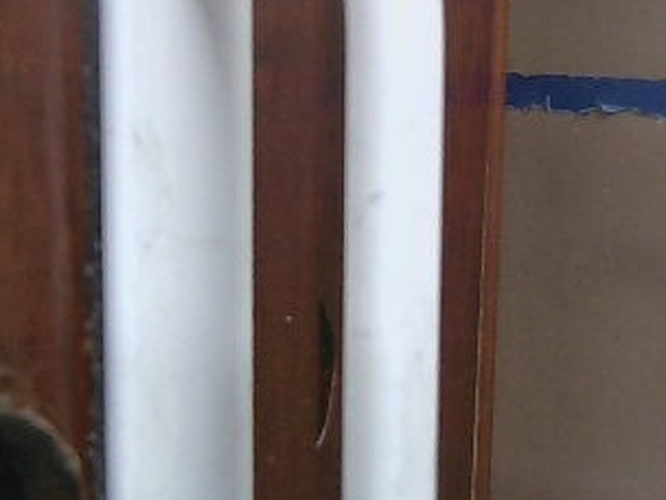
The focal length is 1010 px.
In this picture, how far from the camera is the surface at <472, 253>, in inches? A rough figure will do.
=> 10 in
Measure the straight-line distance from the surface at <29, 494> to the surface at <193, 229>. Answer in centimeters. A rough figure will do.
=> 4 cm
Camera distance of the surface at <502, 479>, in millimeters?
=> 291 mm
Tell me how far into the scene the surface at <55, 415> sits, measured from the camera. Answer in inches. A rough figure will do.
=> 5 in
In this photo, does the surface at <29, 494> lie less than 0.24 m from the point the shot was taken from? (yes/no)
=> yes
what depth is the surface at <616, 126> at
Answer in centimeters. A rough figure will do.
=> 26 cm
